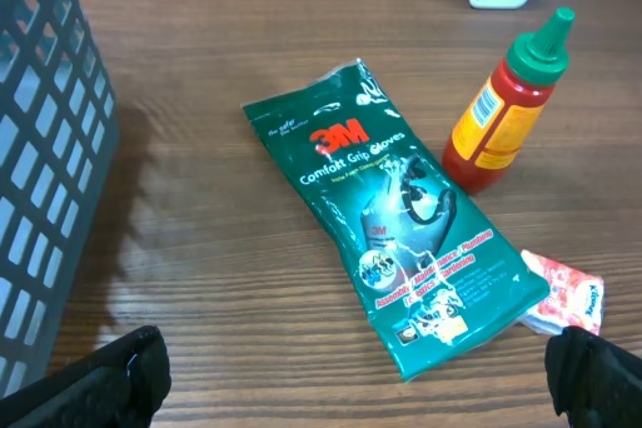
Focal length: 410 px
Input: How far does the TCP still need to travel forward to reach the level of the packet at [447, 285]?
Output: 0.187 meters.
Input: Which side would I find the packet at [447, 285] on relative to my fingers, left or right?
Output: Right.
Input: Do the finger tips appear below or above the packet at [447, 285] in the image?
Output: Below.
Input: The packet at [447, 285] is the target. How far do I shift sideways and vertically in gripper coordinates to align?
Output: Right by 0.065 meters / down by 0.125 meters.
